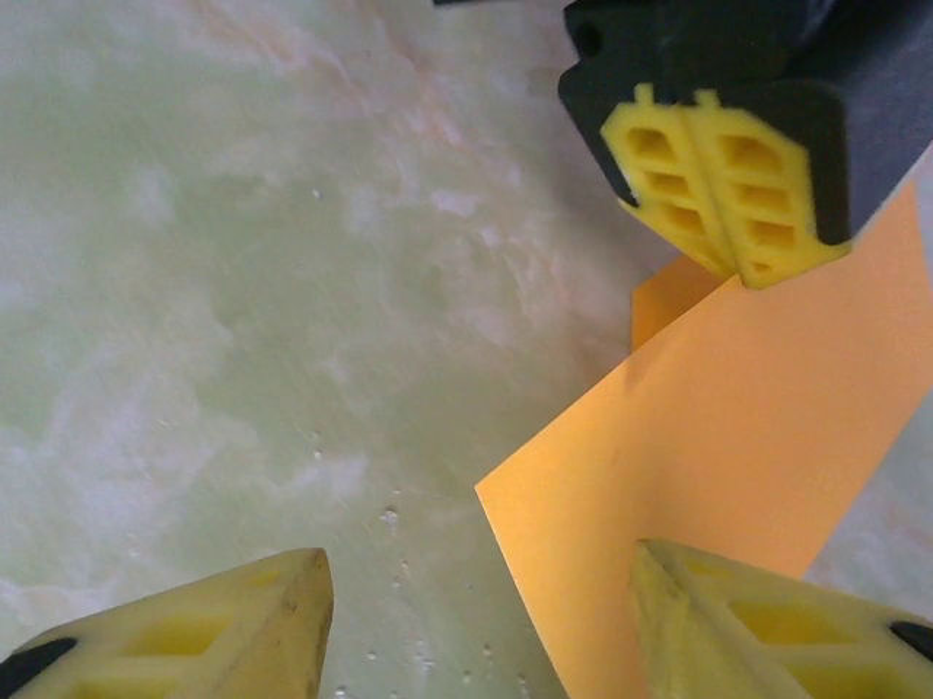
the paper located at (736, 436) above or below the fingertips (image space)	Above
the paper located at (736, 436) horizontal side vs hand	Right
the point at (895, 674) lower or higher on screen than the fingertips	Lower
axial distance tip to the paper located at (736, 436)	4.6cm
